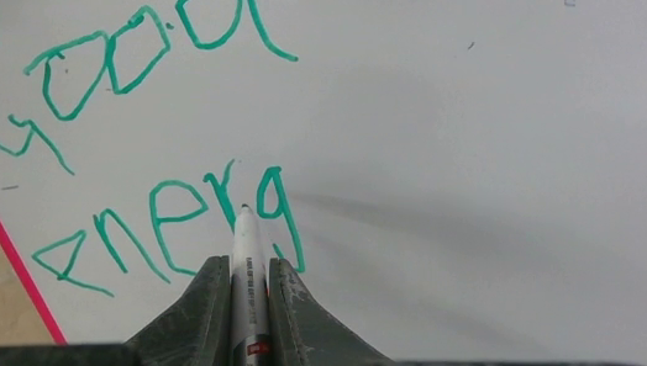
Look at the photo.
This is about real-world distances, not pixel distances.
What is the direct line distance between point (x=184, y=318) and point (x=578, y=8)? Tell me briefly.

Straight-line distance, point (x=184, y=318) to point (x=578, y=8): 0.152 m.

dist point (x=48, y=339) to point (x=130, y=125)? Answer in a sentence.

The actual distance between point (x=48, y=339) and point (x=130, y=125) is close to 0.222 m.

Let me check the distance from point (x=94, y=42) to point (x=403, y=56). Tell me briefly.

The estimated distance from point (x=403, y=56) to point (x=94, y=42) is 0.111 m.

